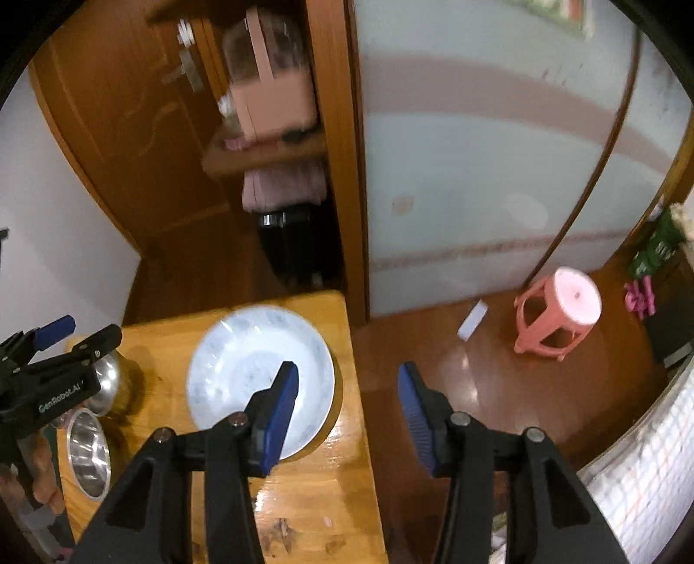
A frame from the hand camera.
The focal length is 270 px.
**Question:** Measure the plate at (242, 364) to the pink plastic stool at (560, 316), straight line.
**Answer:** Approximately 92.9 centimetres

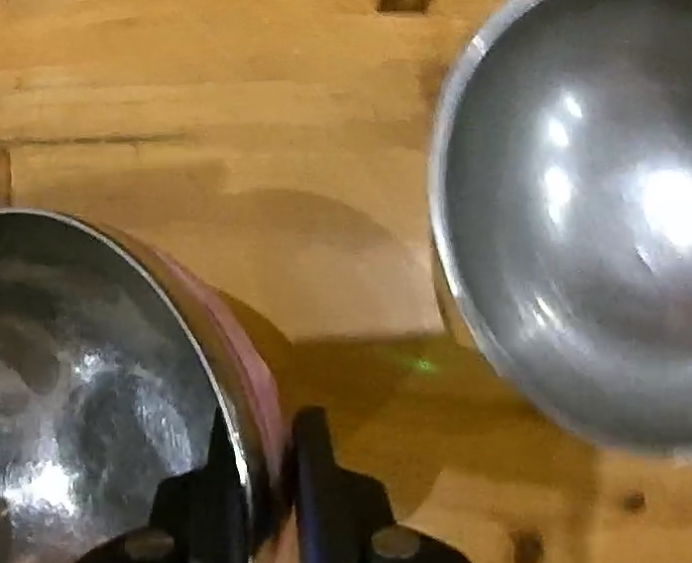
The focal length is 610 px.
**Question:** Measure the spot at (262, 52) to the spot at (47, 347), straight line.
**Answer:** Approximately 12.1 centimetres

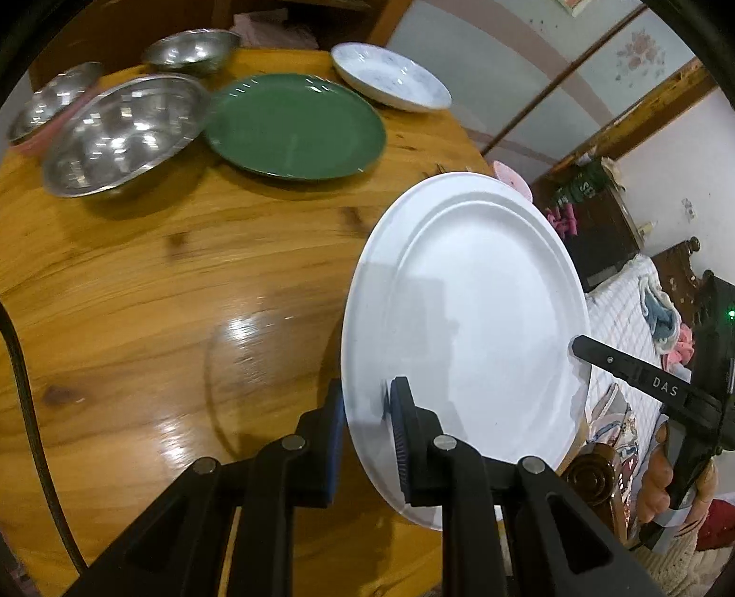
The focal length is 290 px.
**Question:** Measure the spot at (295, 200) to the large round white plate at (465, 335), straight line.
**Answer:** Approximately 16.1 centimetres

